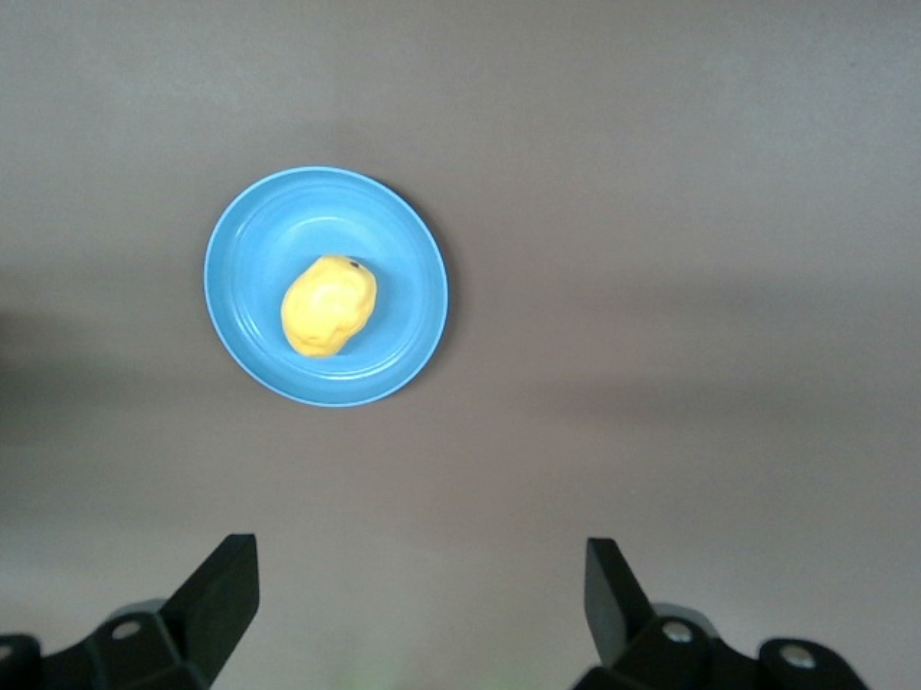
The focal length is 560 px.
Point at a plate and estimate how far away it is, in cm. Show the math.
Pixel: (302, 214)
Edge pixels: (205, 286), (446, 286)
Size in pixels = 446 - 205 = 241 px
Real size ≈ 20.0 cm
Depth = focal length · real size / size in pixels = 560 · 20.0 / 241 = 46.5 cm
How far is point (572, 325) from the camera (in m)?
0.48
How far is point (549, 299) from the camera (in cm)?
47.3
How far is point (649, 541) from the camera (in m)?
0.54
